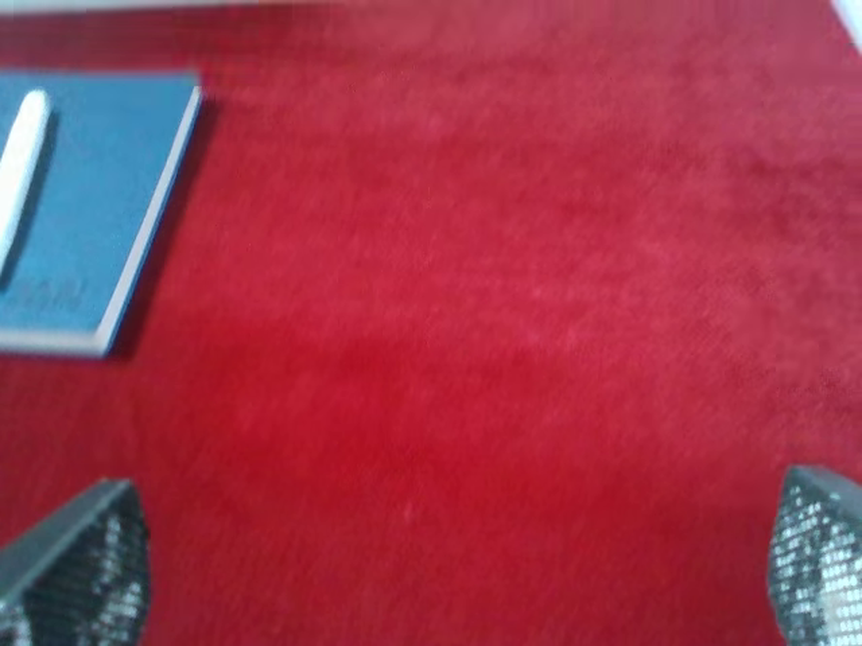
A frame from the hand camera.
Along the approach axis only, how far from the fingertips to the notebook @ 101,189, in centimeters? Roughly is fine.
37
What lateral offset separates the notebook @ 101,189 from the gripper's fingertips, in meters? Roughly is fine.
left by 0.19
